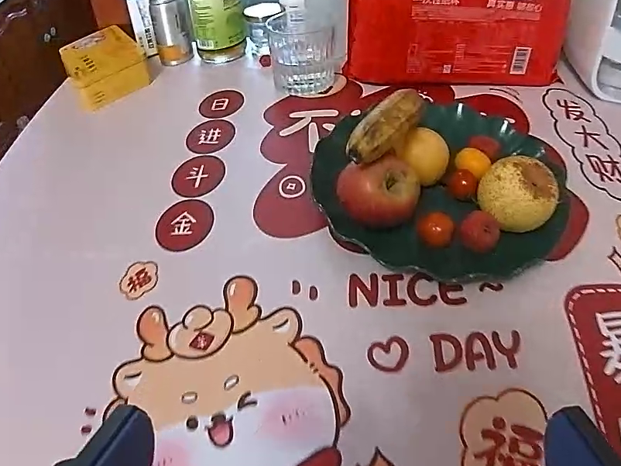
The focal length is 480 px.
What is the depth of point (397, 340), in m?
0.346
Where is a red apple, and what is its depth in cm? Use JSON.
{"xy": [378, 190], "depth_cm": 36.4}
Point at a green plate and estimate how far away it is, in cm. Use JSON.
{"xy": [424, 260], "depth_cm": 37.7}
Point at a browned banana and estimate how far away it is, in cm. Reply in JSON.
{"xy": [385, 124], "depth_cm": 35.2}
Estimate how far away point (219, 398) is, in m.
0.317
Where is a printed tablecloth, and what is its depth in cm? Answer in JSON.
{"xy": [53, 295], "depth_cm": 36.9}
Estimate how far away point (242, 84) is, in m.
0.568
